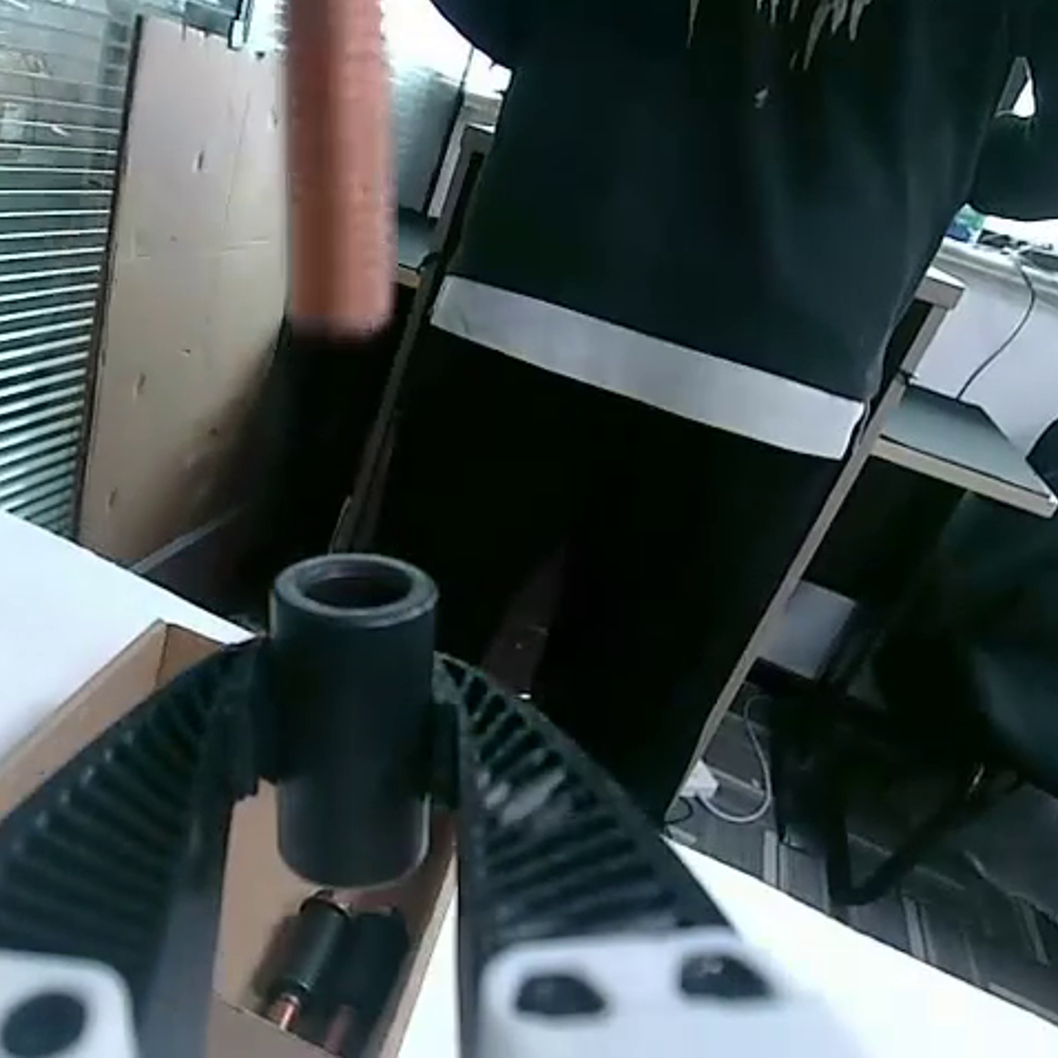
the sleeve at (357,713) width across (inches) = 0.9
the sleeve at (357,713) estimated length (inches) = 1.8
range to the sleeve at (357,713) (inches) = 5.0
